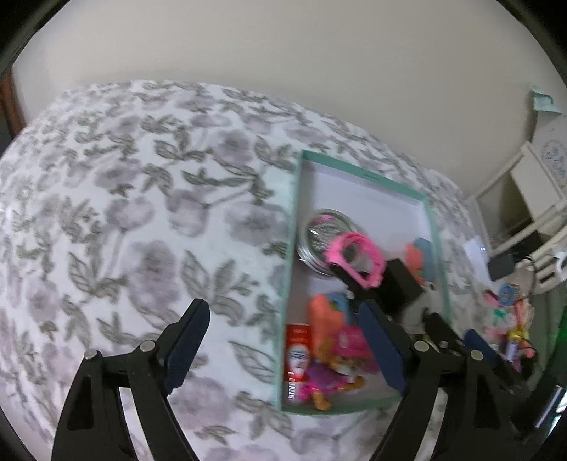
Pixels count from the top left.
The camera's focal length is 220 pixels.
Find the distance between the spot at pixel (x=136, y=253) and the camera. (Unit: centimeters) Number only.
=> 18.8
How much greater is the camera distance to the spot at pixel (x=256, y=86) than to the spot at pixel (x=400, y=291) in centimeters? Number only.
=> 18.5
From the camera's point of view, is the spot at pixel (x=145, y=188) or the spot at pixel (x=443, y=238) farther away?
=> spot at pixel (x=443, y=238)
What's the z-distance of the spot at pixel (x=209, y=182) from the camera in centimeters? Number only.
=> 24.6
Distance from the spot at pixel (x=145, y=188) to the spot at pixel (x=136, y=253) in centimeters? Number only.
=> 8.6
